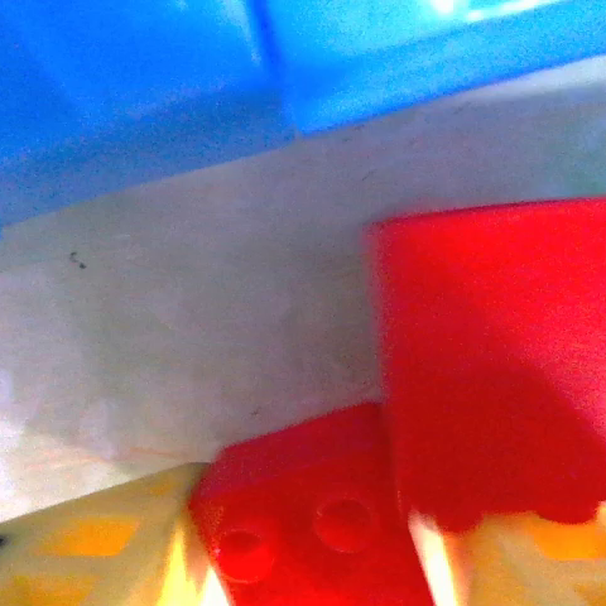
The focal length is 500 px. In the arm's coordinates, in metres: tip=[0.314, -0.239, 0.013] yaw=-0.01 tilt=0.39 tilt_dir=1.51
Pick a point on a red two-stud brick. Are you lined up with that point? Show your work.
Red two-stud brick: pixel (297, 499)
Going straight down, the gripper lands at: (327, 457)
Offset right in the image ≈ -0.005 m
Offset up in the image ≈ 0.004 m
Image right, in the arm's axes = (cos(yaw), sin(yaw)) = (cos(-0.01), sin(-0.01)) = (1.000, -0.010)
Image up, in the arm's axes = (-sin(yaw), cos(yaw)) = (0.010, 1.000)
Move = offset right * image right + offset up * image up = -0.005 * (1.000, -0.010) + 0.004 * (0.010, 1.000) = (-0.005, 0.004) m
New position = tip + move = (0.314, -0.239) + (-0.005, 0.004) = (0.309, -0.235) m
Length of the move = sqrt((-0.005)^2 + 0.004^2) = 0.006 m
Lined up (within 0.02 m)? 0.006 < 0.02, so yes
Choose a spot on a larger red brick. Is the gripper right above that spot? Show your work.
Larger red brick: pixel (511, 354)
Going straight down, the gripper lands at: (327, 457)
Offset right in the image ≈ 0.021 m
Offset up in the image ≈ 0.028 m
Image right, in the arm's axes = (cos(yaw), sin(yaw)) = (cos(-0.01), sin(-0.01)) = (1.000, -0.010)
Image up, in the arm's axes = (-sin(yaw), cos(yaw)) = (0.010, 1.000)
Move = offset right * image right + offset up * image up = 0.021 * (1.000, -0.010) + 0.028 * (0.010, 1.000) = (0.021, 0.028) m
New position = tip + move = (0.314, -0.239) + (0.021, 0.028) = (0.335, -0.211) m
Length of the move = sqrt(0.021^2 + 0.028^2) = 0.035 m
Lined up (within 0.02 m)? 0.035 >= 0.02, so no
